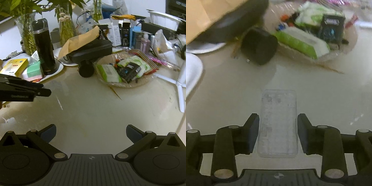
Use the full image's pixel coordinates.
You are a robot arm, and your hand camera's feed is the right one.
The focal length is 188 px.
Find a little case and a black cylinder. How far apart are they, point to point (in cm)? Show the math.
Little case: at (278, 124), depth ~ 14.8 cm
Black cylinder: at (259, 46), depth ~ 30.4 cm
Difference across the image ~ 9.2 cm
Depth difference = 30.4 - 14.8 = 15.6 cm
Distance = sqrt(difference across the image**2 + depth difference**2) = sqrt(9.2**2 + 15.6**2) = 18.1 cm
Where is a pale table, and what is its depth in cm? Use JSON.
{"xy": [368, 84], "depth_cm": 31.7}
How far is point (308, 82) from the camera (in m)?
0.311
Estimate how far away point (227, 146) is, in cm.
8.0
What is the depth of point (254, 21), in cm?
38.6
